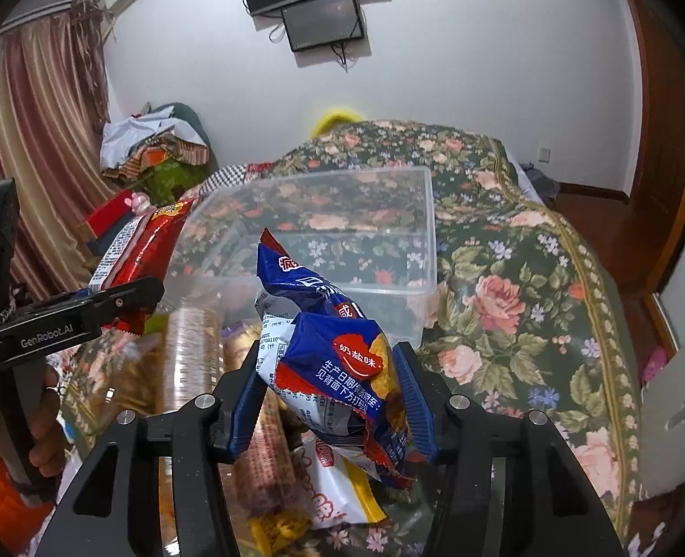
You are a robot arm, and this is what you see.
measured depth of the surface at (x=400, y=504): 5 in
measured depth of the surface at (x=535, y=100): 42 in
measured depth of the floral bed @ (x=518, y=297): 8 in
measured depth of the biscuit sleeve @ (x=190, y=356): 5 in
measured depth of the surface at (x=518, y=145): 51 in
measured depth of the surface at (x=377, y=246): 12 in
